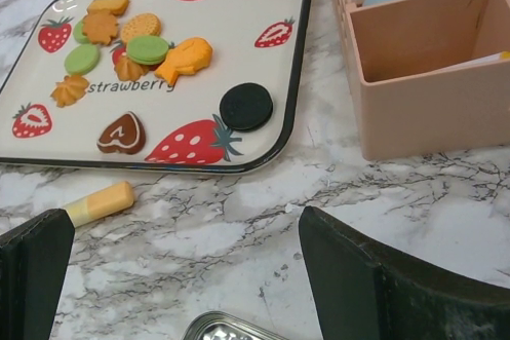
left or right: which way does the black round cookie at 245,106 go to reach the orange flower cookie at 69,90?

left

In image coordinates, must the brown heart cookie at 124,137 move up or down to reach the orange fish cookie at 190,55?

up

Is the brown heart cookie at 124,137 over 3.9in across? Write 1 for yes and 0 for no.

0

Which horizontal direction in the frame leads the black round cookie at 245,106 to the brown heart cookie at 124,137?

left

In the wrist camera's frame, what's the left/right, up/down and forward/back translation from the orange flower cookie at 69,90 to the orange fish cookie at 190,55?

right 5.3in / up 0.9in / back 2.2in

